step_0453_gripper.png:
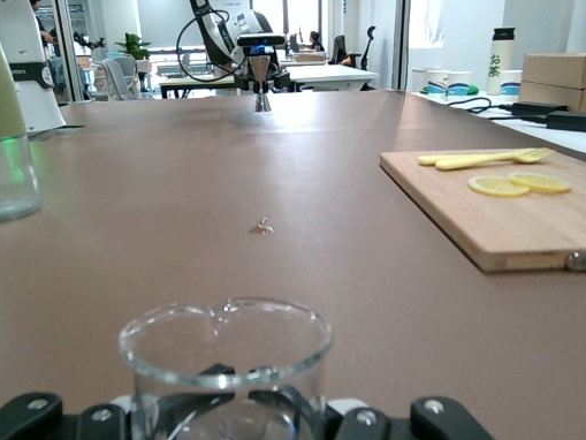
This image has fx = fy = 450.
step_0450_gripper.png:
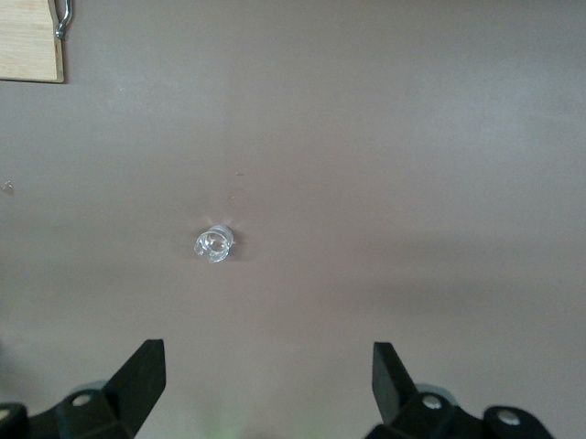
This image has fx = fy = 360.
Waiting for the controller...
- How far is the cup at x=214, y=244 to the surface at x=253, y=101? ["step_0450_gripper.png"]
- approximately 23.9cm
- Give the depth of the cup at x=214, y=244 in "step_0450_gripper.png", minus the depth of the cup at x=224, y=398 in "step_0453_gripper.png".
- 48.5cm
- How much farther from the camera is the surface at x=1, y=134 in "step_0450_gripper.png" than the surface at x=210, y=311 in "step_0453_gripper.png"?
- 40.4cm
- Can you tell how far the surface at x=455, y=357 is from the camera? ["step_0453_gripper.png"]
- approximately 24.8cm
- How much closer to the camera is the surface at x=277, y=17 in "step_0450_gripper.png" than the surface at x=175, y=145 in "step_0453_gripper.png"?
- 27.7cm
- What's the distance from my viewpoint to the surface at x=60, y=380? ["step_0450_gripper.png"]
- approximately 63.9cm
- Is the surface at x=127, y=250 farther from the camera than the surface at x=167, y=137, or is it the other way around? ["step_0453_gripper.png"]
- the surface at x=167, y=137
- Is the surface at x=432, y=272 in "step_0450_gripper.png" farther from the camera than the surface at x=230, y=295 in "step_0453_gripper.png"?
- yes
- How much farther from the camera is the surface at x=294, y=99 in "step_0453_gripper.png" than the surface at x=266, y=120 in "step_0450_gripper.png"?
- 90.0cm
